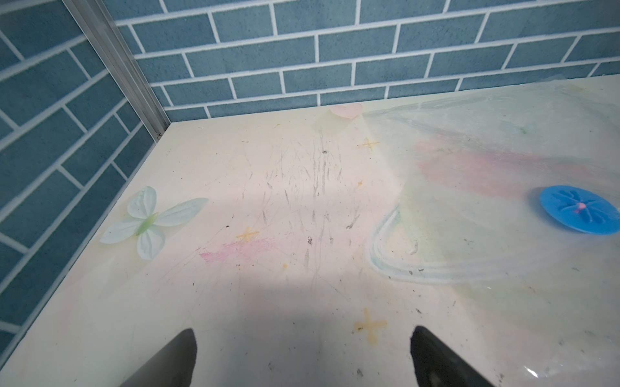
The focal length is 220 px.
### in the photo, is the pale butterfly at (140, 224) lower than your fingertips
no

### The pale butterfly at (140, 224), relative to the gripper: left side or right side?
left

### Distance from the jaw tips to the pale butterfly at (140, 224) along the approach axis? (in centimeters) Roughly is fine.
15

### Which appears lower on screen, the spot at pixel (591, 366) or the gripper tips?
the spot at pixel (591, 366)

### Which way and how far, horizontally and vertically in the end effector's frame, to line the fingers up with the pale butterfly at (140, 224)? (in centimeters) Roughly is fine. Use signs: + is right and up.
[-18, -4]

